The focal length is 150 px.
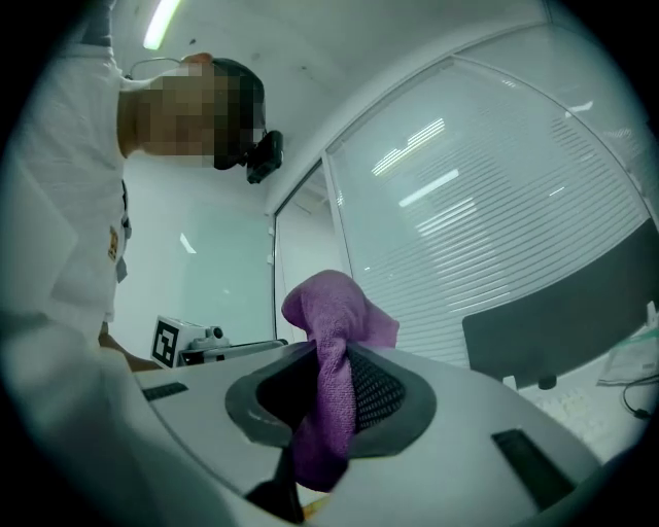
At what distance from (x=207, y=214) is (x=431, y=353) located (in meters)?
1.924

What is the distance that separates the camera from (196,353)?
0.452ft

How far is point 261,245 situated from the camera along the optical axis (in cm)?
147.7

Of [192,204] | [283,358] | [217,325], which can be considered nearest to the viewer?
[283,358]

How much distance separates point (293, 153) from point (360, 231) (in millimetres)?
1551

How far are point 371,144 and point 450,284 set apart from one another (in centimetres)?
86.6

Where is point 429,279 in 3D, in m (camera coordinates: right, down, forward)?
(0.332, 0.055, 0.473)

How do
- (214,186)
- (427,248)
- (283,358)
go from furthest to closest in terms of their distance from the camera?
1. (214,186)
2. (427,248)
3. (283,358)

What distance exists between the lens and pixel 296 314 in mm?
129

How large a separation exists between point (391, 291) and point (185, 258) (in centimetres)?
153.3

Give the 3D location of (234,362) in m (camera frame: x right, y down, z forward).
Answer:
(-0.047, 0.048, 0.061)

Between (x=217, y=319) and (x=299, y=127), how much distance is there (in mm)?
2492

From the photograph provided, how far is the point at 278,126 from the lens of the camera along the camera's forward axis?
1710 millimetres

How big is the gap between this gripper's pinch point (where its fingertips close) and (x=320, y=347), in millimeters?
10

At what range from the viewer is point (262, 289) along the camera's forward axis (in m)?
1.326

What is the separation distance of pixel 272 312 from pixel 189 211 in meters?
1.272

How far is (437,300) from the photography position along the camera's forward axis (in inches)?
17.45

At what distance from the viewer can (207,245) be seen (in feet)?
3.860

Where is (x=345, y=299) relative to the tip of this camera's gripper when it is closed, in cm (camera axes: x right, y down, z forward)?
(1.8, -2.5, 1.2)

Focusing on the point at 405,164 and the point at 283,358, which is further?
the point at 405,164

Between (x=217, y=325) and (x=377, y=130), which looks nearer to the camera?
(x=377, y=130)

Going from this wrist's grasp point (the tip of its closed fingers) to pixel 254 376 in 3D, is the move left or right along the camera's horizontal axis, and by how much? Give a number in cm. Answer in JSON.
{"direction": "left", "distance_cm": 2.5}

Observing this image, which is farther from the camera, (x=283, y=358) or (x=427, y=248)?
(x=427, y=248)

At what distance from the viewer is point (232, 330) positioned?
1054 mm

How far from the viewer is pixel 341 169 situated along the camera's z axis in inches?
37.37

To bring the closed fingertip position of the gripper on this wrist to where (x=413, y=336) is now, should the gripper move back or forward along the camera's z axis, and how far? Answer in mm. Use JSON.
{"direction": "forward", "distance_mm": 368}

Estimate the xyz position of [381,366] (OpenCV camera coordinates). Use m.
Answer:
(0.024, 0.049, 0.064)
